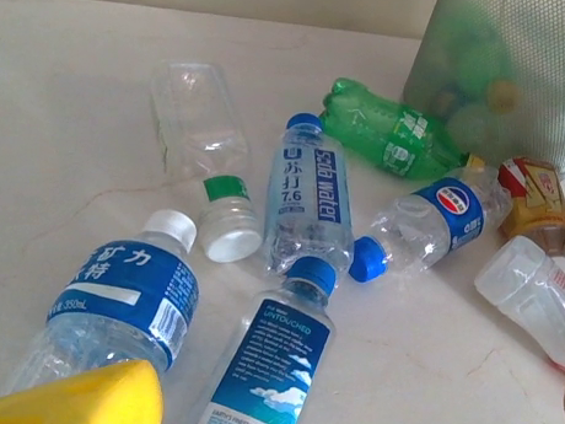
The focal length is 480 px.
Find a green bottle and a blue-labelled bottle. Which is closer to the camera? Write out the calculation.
Green bottle: pixel (378, 125), depth ≈ 43.1 cm
Blue-labelled bottle: pixel (262, 384), depth ≈ 22.6 cm
Comparison: 22.6 < 43.1
Answer: blue-labelled bottle
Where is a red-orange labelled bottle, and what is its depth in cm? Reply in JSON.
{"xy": [528, 196], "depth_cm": 42.2}
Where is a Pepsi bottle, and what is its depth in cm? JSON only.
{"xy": [434, 224], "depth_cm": 35.5}
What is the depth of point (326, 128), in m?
0.44
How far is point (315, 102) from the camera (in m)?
0.51
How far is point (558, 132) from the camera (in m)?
0.45
